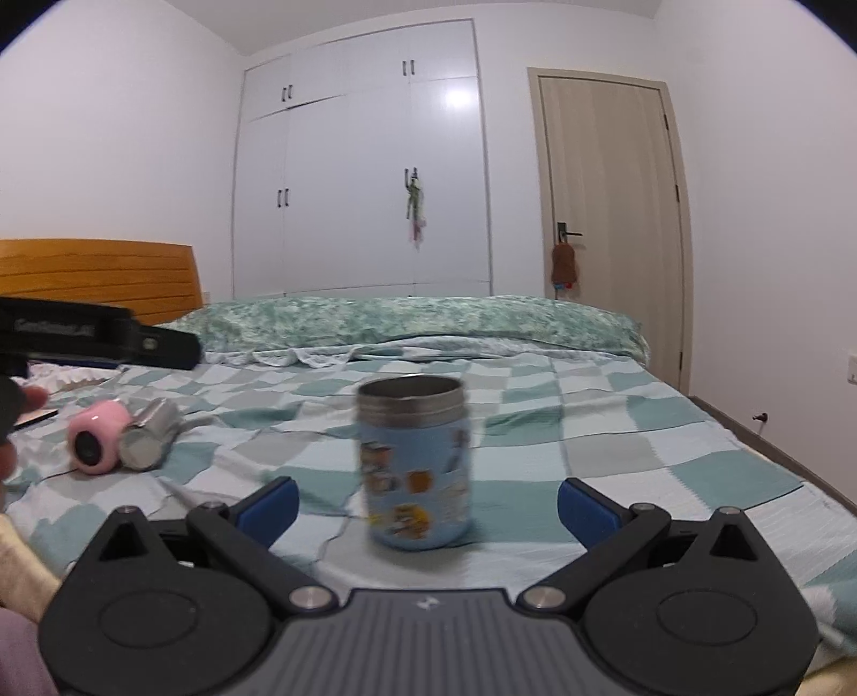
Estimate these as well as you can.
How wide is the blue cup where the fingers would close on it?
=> 7 cm
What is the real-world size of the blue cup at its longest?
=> 13 cm
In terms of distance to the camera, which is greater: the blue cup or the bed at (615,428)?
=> the bed
